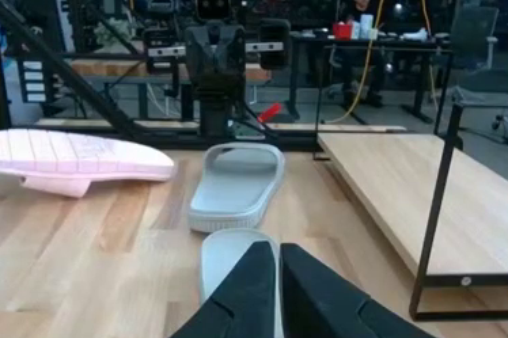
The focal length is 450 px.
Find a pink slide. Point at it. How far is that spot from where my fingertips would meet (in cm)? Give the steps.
Where the fingertips would meet: pixel (287, 260), depth ≈ 10.9 cm
Pink slide: pixel (60, 160), depth ≈ 52.7 cm
Forward = object depth − fingertip depth = 52.7 − 10.9 = 41.8 cm
Right of the fingertips ≈ -23.0 cm
Down from the fingertips ≈ -4.7 cm
Distance = √(forward² + right² + down²) = √(41.8² + (-23.0)² + (-4.7)²) = 47.9 cm
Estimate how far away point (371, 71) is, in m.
4.46
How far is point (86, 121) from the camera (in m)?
0.82
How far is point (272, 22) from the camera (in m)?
0.56
